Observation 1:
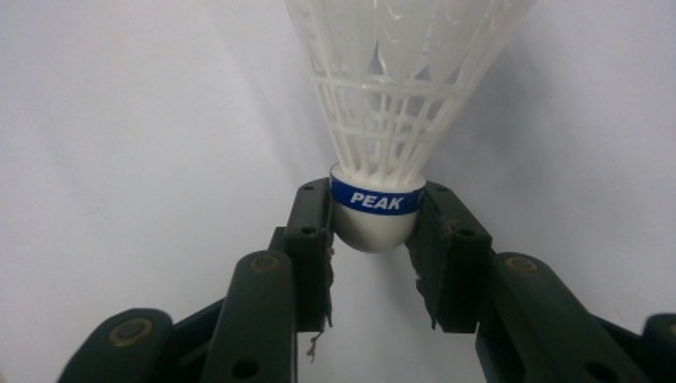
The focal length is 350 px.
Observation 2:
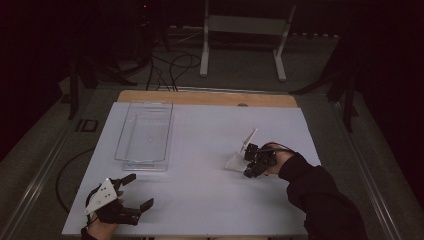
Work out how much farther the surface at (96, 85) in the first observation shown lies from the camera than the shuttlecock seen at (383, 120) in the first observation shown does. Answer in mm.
78 millimetres

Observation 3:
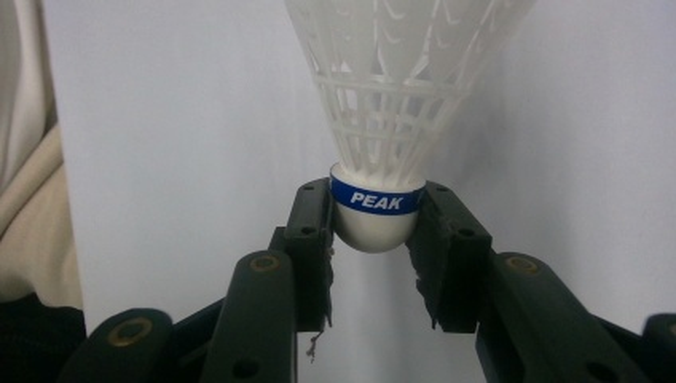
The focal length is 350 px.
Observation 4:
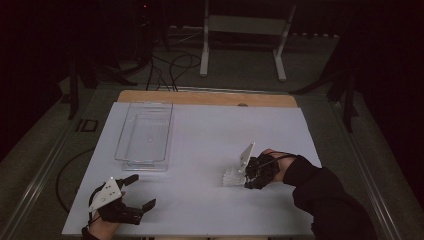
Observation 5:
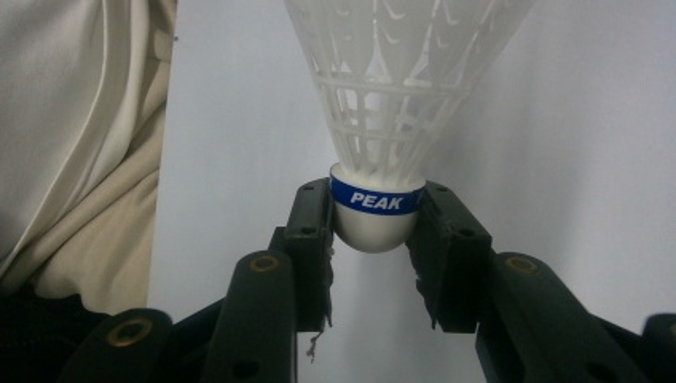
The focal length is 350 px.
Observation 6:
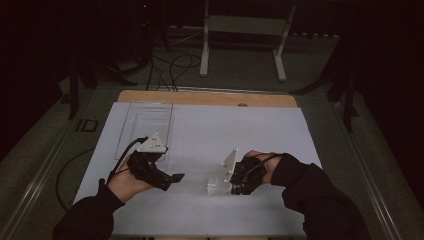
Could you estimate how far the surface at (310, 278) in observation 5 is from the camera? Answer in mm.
69 millimetres

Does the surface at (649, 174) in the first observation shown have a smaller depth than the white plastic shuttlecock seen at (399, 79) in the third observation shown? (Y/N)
N

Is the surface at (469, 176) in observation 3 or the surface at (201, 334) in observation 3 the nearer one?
the surface at (201, 334) in observation 3

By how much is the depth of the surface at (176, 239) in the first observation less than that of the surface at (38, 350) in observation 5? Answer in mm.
80 millimetres

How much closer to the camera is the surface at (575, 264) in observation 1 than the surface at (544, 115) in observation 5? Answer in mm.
44 millimetres

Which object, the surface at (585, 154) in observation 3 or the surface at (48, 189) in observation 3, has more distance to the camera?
the surface at (48, 189) in observation 3

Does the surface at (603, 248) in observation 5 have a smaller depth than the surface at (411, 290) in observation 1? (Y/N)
N

